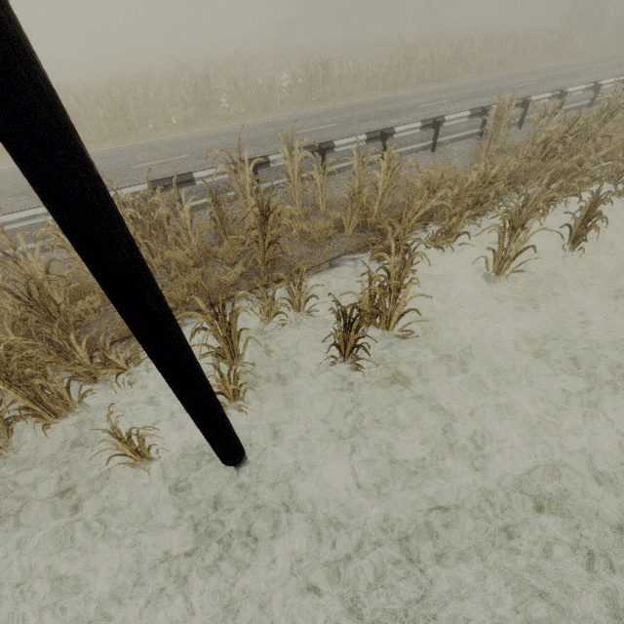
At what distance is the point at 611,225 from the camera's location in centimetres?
784

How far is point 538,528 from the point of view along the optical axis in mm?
3428

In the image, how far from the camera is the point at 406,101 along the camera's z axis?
14.4 meters

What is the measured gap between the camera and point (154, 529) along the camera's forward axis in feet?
11.6

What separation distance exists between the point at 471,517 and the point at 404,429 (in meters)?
1.17

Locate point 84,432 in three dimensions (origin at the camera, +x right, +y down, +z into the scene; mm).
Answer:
(-3224, 1705, 4418)

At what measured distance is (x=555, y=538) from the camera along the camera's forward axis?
336 centimetres

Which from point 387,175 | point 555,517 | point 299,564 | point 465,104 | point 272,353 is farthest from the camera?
point 465,104

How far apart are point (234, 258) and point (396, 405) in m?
3.99

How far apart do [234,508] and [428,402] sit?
2952 millimetres

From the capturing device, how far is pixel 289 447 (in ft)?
13.7

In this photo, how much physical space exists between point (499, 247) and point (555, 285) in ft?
6.40

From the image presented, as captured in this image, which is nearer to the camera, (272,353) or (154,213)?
(272,353)

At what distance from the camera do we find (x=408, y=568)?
322 cm

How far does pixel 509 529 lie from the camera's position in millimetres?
3430

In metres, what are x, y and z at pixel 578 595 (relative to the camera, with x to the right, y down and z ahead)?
(2.59, 2.75, 3.03)

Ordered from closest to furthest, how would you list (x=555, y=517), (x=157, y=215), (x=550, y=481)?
(x=555, y=517)
(x=550, y=481)
(x=157, y=215)

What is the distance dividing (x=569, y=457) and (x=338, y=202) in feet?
21.7

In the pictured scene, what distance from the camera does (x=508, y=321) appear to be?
5734 mm

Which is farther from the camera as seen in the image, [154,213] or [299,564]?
[154,213]

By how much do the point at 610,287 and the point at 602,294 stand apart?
374mm

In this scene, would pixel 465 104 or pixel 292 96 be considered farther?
pixel 292 96
